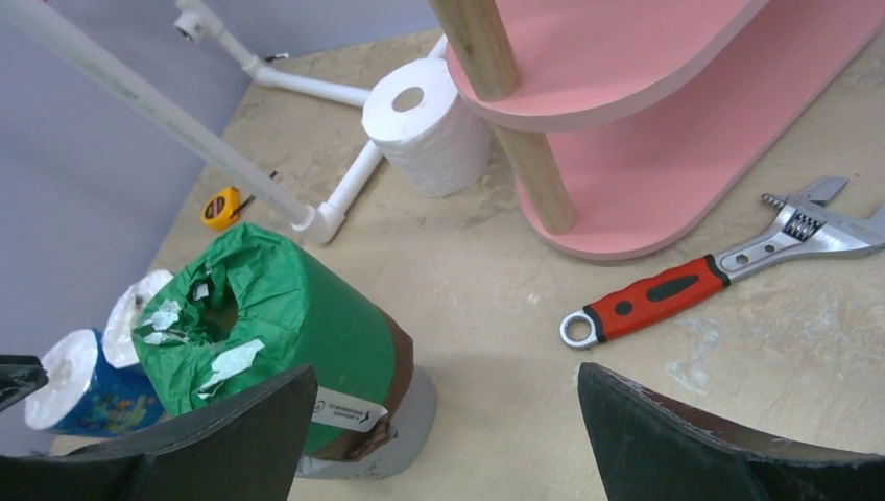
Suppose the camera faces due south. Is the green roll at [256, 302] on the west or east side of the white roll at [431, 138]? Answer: East
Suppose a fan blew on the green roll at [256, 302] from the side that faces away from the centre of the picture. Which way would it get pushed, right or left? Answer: Right
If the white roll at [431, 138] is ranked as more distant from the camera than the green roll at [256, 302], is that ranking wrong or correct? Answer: Correct
